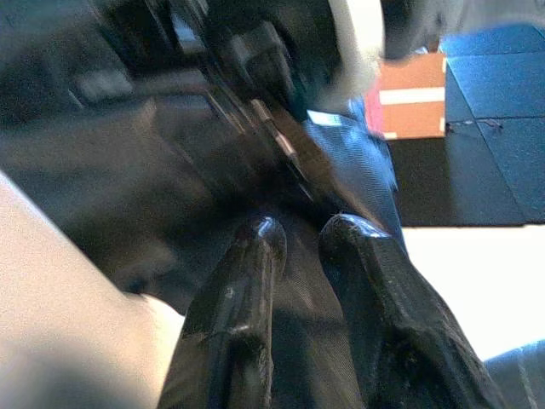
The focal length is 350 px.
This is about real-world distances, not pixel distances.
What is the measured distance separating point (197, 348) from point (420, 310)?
4.0 cm

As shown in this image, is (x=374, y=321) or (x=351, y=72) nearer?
(x=374, y=321)

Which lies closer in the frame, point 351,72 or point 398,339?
point 398,339

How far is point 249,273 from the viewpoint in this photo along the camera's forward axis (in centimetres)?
7.0

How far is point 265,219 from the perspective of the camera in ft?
0.319

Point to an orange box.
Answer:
(412, 95)

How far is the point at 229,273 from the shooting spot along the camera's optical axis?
71 mm

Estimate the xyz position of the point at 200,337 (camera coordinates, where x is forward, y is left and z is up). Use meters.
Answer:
(0.060, 0.013, -0.023)

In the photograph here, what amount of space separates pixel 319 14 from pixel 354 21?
0.41 inches

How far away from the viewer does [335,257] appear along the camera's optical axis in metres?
0.090

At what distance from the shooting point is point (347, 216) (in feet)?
0.294

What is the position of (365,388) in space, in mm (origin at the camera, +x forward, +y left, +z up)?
(66, -18, -35)

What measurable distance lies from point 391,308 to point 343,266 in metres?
0.022

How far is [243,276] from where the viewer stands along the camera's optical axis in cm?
6.9

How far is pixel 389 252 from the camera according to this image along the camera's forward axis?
0.071 meters

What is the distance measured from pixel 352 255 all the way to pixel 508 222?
975mm

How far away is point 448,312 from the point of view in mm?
61
